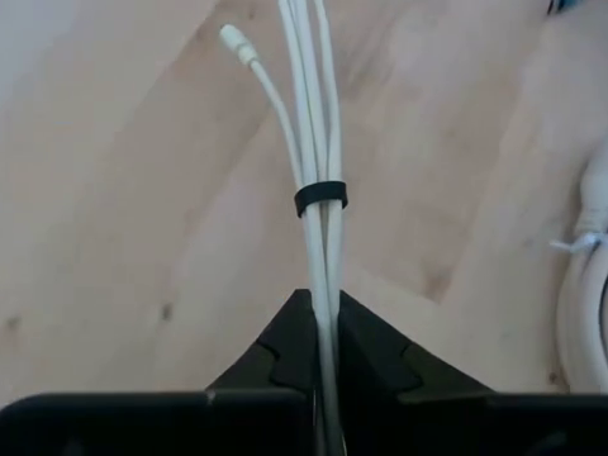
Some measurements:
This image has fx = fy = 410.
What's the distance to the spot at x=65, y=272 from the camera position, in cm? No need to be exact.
14 centimeters.
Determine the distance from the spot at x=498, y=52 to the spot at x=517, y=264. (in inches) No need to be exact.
4 inches.
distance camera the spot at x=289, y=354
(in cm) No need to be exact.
7 centimeters.
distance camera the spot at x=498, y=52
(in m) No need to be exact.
0.20 meters.
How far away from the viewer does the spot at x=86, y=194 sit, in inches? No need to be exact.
6 inches.
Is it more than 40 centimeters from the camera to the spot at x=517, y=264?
No.
